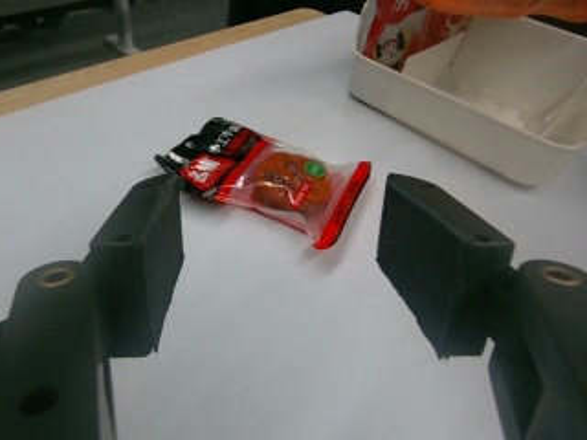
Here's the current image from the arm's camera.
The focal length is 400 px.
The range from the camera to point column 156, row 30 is 1914 mm.
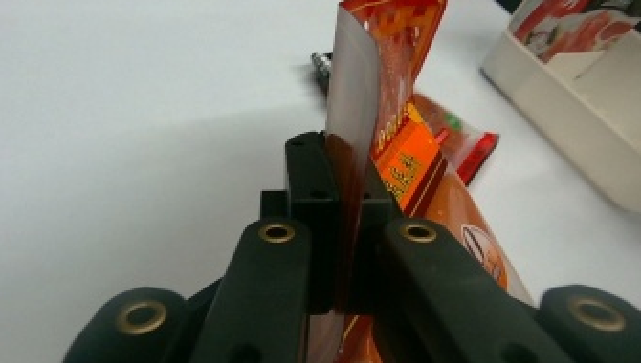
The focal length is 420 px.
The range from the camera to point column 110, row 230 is 184 mm.
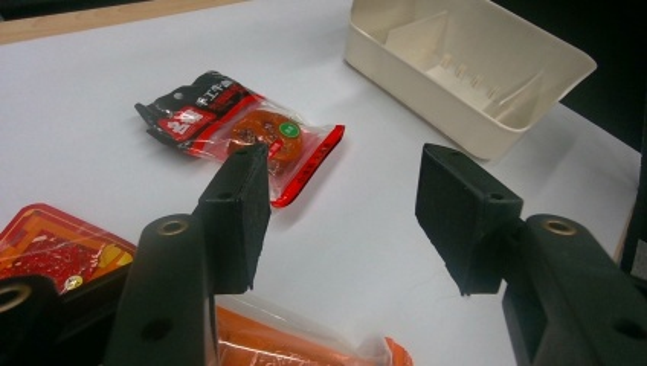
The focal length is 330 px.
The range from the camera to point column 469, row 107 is 307 mm.
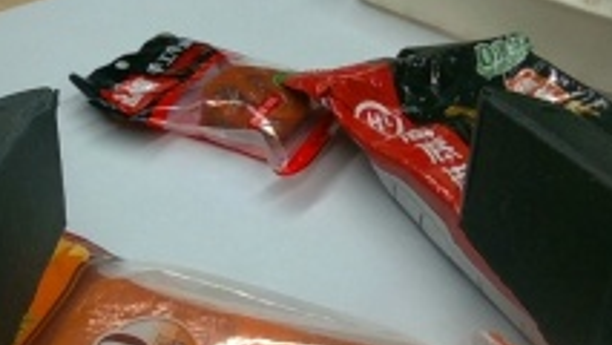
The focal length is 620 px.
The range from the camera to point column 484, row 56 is 367 mm.
